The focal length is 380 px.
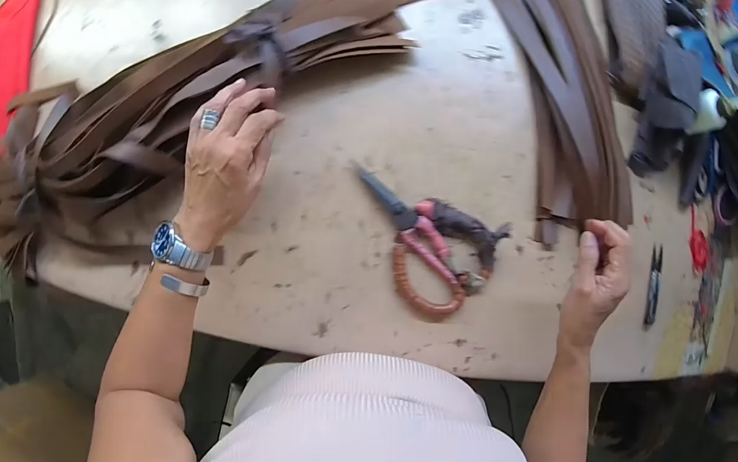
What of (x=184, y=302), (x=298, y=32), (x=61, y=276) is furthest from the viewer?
(x=61, y=276)

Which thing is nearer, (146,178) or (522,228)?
(146,178)

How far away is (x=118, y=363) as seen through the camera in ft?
0.85

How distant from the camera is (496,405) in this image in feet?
1.52

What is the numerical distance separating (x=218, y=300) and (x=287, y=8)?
324mm

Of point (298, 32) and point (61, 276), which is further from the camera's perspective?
point (61, 276)

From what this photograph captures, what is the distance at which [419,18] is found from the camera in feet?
1.23

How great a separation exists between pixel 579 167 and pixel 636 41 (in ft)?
0.68

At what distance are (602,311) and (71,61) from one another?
0.71 meters

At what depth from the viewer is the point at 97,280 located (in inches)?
14.71

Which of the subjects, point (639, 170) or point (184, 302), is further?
point (639, 170)

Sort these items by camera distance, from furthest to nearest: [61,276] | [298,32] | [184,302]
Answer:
[61,276], [298,32], [184,302]

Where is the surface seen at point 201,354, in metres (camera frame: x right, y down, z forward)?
(-0.510, 0.392, 1.043)

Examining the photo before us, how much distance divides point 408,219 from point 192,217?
0.21 meters

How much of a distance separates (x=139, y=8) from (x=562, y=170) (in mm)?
563

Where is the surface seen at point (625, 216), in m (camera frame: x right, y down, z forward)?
(0.289, -0.014, 0.347)

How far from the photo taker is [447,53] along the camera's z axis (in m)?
0.38

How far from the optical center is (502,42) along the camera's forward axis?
1.254ft

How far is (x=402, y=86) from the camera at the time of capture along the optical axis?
1.253 ft

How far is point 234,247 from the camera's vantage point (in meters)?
0.39

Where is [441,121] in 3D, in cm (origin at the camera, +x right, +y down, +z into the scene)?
(7.9, -11.5, 38.6)

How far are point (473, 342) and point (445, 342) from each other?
1.30 inches

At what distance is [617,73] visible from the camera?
35.3cm
